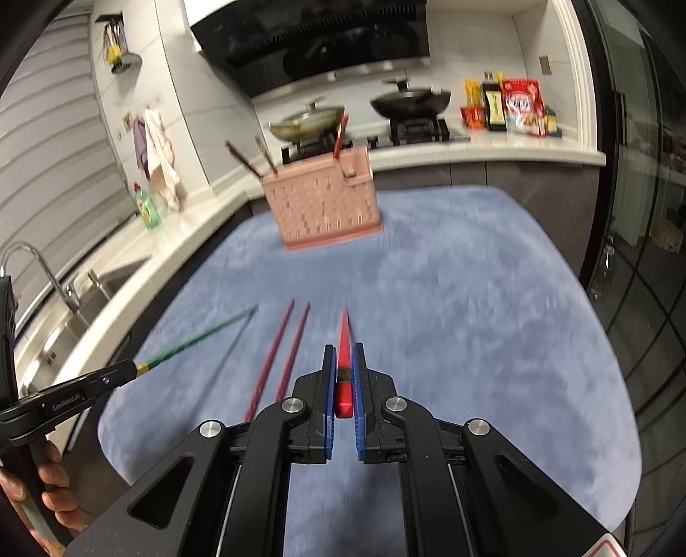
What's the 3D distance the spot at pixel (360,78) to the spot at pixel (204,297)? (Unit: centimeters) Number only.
121.4
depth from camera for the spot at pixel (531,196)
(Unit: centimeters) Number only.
69.9
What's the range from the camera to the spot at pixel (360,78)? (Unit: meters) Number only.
0.987
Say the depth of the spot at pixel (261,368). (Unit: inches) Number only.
11.4
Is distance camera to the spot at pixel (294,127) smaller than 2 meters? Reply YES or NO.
YES
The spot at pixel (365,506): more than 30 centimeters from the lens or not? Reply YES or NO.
NO
